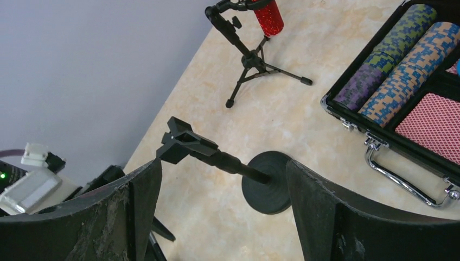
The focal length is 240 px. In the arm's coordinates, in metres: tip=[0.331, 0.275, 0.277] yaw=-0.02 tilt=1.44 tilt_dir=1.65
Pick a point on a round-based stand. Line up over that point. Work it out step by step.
Round-based stand: pixel (267, 198)
Going straight down, the gripper lands at: (335, 223)
Error right in the image ~ -0.095 m
Error up in the image ~ 0.049 m
Image right, in the arm's axes = (cos(yaw), sin(yaw)) = (cos(-0.02), sin(-0.02)) = (1.000, -0.020)
Image up, in the arm's axes = (-sin(yaw), cos(yaw)) = (0.020, 1.000)
Move = error right * image right + error up * image up = -0.095 * (1.000, -0.020) + 0.049 * (0.020, 1.000) = (-0.094, 0.051) m
New position = tip + move = (0.331, 0.275) + (-0.094, 0.051) = (0.237, 0.326) m
Length of the move = sqrt((-0.094)**2 + 0.051**2) = 0.107 m
Already lined up (within 0.02 m)? 0.107 >= 0.02, so no
